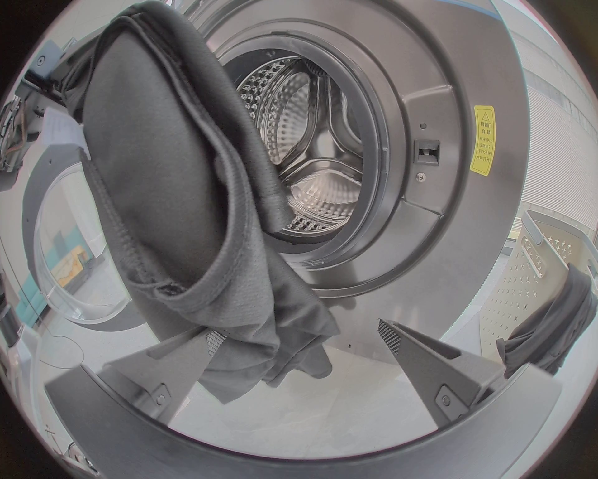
does the point at x=339, y=316 sit closer to the lens than the point at x=434, y=260 does
nope
Which one's further back, the point at x=346, y=370 or the point at x=276, y=160? Tell me briefly.
I think the point at x=276, y=160.
Compute the depth of the point at x=408, y=186 in camera coordinates. Round it. Tell me briefly.
Around 12 centimeters.
Estimate how far from the lens the point at x=332, y=196 is. Round it. Tell me briefly.
Roughly 48 centimeters.
Work out how far the point at x=332, y=261 is from the camera's viewpoint. Round it. Tell me briefly.
That's 22 centimeters.
How far is the point at x=332, y=261 to the point at x=434, y=260? Round it. Tell me briefly.
About 12 centimeters.
